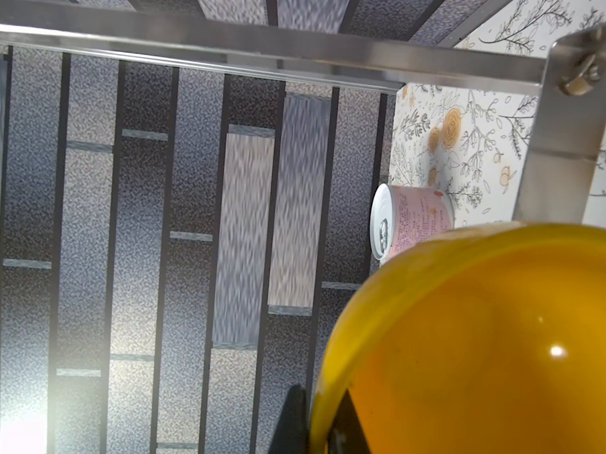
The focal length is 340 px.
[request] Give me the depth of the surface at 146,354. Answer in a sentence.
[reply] The surface at 146,354 has a depth from the camera of 613 millimetres.
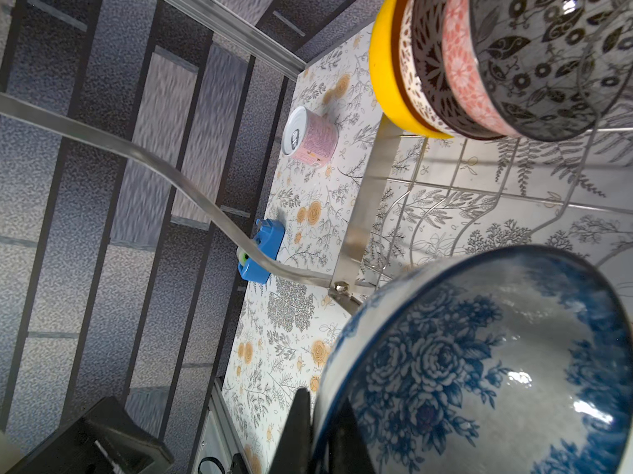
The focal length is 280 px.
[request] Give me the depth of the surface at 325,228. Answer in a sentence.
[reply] The surface at 325,228 has a depth from the camera of 428 millimetres.
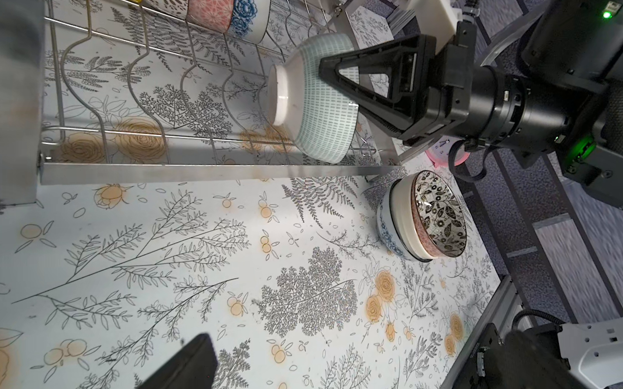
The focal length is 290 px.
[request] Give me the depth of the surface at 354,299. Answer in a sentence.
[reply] The surface at 354,299 has a depth from the camera of 367 millimetres.
